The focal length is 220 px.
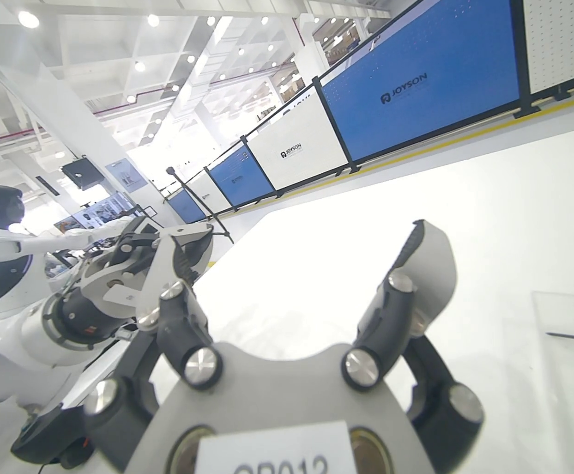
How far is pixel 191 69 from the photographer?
4921 millimetres

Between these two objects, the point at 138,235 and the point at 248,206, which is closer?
the point at 138,235

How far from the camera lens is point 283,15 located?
4.881m

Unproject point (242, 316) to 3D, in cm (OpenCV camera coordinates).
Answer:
(-7.9, 14.2, 39.1)

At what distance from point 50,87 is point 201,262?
15.667ft

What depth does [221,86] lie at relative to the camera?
5.361 m

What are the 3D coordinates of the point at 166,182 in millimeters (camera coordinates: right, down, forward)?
(-2970, -1387, 5072)

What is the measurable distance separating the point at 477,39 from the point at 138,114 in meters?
6.191

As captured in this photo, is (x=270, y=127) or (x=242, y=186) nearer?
(x=270, y=127)

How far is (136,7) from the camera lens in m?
2.932

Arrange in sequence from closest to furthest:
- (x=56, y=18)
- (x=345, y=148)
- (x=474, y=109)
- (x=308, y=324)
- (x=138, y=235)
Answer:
1. (x=138, y=235)
2. (x=308, y=324)
3. (x=474, y=109)
4. (x=345, y=148)
5. (x=56, y=18)

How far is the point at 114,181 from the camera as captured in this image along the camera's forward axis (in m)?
3.734

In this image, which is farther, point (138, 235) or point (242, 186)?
point (242, 186)

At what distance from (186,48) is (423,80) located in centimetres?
525.0

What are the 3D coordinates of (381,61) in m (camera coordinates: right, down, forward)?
(0.836, -1.551, 1.719)

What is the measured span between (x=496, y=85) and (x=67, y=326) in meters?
2.555

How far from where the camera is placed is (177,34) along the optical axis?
391.3 centimetres

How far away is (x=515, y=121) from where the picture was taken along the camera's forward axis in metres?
1.492

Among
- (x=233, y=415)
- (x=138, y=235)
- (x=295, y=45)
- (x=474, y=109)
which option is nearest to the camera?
(x=233, y=415)

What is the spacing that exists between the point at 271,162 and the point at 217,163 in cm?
116.7

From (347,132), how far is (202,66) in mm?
4856

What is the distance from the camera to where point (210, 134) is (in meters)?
5.454

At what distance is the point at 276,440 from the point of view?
47 millimetres
